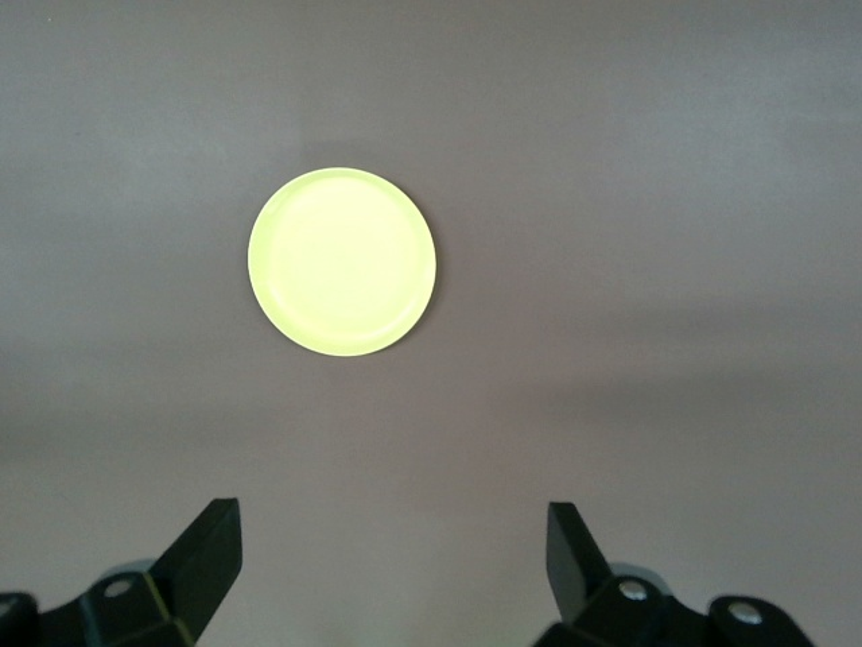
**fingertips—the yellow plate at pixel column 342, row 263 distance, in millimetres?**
Approximately 386 mm

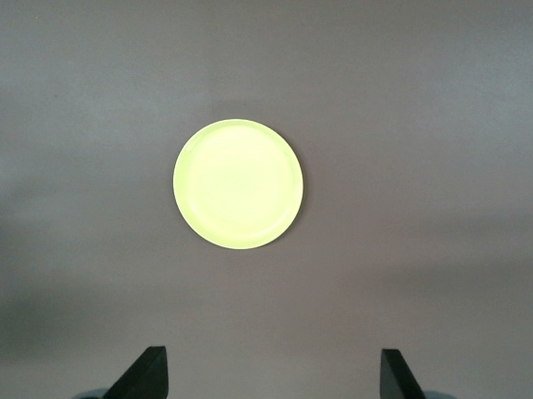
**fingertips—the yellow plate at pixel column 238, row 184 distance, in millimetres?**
Approximately 389 mm

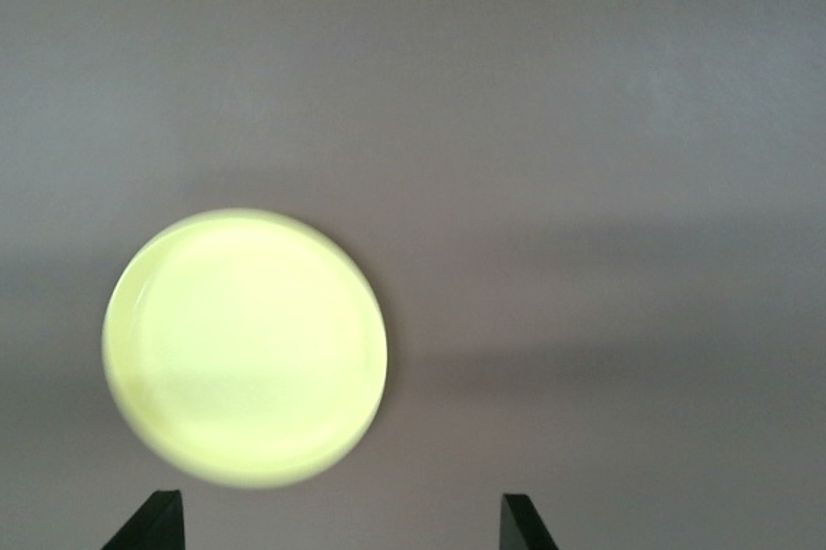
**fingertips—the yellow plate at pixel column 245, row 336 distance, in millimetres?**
Approximately 216 mm

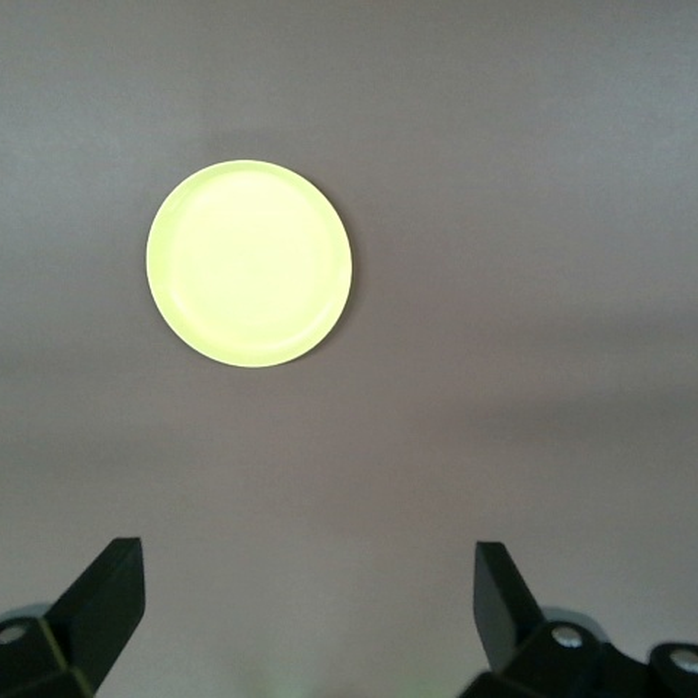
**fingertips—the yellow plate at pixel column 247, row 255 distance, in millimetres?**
Approximately 388 mm

